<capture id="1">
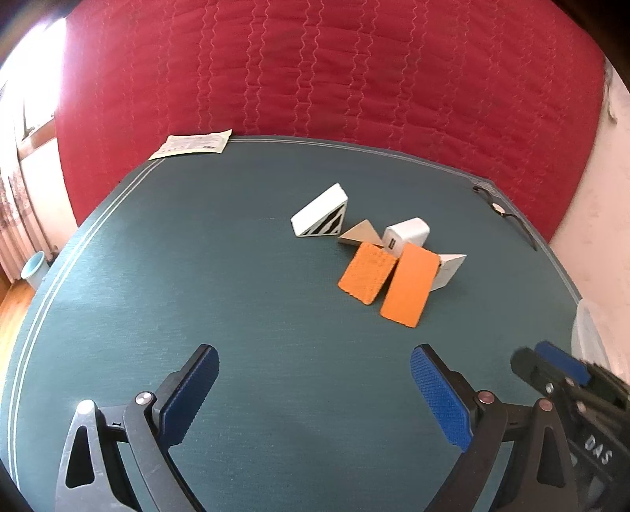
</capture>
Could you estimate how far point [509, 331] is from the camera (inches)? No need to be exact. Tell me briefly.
7 inches, roughly.
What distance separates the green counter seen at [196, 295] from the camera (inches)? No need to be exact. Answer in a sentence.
It's about 7 inches away.
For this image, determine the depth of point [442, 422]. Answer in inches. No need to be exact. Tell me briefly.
Looks like 3 inches.
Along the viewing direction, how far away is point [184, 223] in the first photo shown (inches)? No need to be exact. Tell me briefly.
About 9 inches.
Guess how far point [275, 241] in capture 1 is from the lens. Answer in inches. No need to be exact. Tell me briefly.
Close to 8 inches.
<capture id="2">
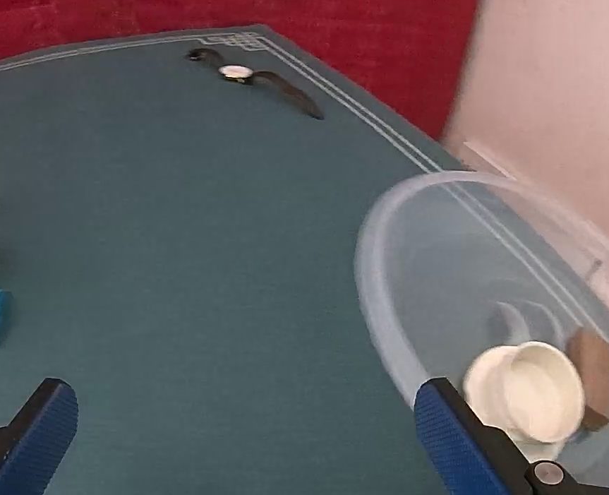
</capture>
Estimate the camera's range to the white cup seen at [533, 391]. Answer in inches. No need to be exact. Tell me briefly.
Depth: 7 inches.
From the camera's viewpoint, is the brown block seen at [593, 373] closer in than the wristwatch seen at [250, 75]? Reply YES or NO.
YES.
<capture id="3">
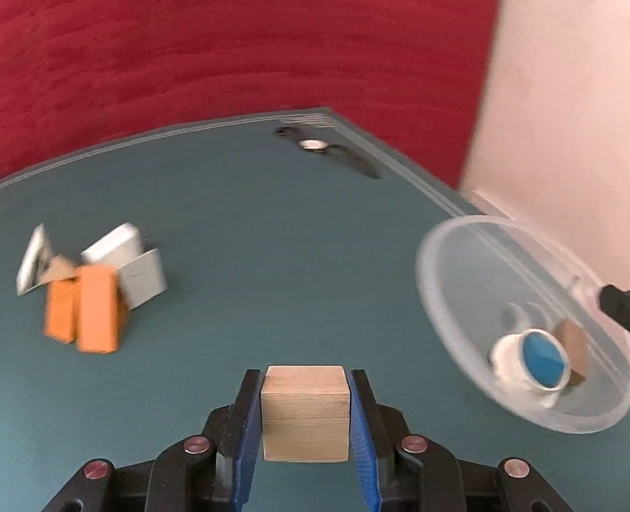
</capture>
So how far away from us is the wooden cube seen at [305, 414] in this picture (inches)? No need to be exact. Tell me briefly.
About 4 inches.
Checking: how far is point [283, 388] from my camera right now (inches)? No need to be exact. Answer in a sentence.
It's 4 inches away.
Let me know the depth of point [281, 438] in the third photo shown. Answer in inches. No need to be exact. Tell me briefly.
4 inches or so.
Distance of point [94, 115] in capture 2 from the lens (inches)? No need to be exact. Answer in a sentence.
It's roughly 12 inches from the lens.
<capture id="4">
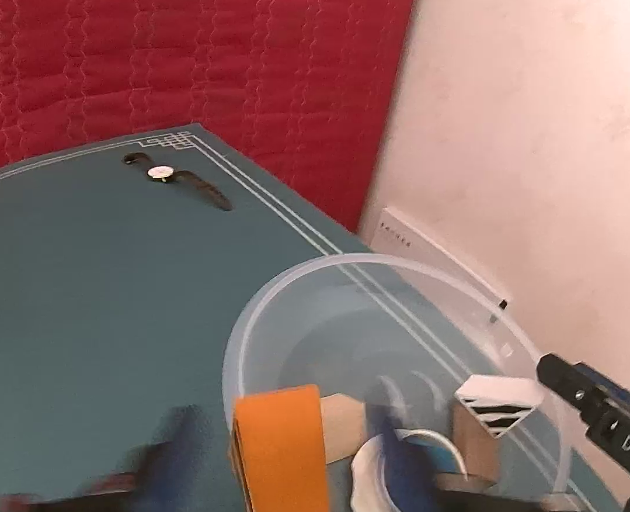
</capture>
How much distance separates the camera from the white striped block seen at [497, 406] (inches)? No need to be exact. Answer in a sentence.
I'd say 7 inches.
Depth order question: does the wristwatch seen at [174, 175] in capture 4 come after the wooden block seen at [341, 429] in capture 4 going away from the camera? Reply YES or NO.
YES.
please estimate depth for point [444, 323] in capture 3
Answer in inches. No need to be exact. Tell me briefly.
8 inches, roughly.
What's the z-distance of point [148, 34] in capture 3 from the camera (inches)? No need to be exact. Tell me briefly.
Approximately 15 inches.
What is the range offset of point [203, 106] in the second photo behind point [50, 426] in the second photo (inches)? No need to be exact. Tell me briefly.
Something like 11 inches.
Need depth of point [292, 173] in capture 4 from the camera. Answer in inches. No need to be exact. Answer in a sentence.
The camera is 29 inches from point [292, 173] in capture 4.
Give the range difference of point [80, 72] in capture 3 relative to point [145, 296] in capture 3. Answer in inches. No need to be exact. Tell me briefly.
Around 6 inches, I think.
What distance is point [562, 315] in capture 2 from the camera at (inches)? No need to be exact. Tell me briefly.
Maybe 10 inches.
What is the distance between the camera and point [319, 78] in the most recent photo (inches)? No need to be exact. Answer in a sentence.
It's about 25 inches away.
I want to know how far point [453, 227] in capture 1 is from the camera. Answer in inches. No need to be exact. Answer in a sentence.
Point [453, 227] in capture 1 sits about 11 inches away.
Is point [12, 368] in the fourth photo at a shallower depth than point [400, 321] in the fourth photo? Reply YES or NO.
YES.
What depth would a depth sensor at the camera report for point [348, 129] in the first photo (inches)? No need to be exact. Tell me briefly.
Around 17 inches.
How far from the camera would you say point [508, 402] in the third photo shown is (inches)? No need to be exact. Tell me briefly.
Roughly 6 inches.
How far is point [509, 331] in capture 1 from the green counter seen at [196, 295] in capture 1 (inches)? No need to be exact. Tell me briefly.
Looks like 11 inches.
